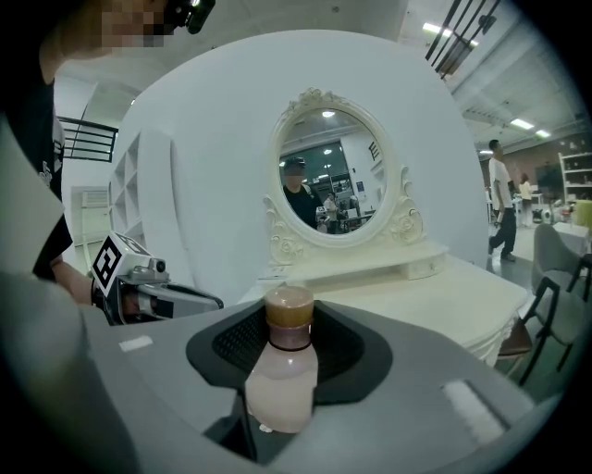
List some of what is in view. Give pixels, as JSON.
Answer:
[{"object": "small pale-pink bottle", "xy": [281, 376]}]

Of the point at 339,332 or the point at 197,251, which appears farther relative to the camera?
the point at 197,251

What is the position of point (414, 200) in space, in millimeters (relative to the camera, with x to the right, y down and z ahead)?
(478, -138, 457)

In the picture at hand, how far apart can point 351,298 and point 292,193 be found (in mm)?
471

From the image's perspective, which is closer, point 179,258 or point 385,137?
point 385,137

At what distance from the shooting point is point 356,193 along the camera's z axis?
542 millimetres

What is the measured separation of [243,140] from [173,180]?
61.0 cm

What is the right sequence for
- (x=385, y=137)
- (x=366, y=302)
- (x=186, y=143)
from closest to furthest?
(x=366, y=302), (x=385, y=137), (x=186, y=143)

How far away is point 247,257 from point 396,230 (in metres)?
0.69

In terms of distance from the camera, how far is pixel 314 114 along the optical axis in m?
0.51

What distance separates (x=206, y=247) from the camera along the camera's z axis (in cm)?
75.0

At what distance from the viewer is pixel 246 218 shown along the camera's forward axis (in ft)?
2.15

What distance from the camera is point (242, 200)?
645 mm

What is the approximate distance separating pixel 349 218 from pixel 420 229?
308 mm

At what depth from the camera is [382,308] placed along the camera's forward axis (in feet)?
1.11

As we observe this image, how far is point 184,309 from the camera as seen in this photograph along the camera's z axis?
0.12 m

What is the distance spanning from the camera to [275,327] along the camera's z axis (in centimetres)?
8.8

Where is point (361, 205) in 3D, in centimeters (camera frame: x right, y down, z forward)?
(27.0, -12.3, 54.3)
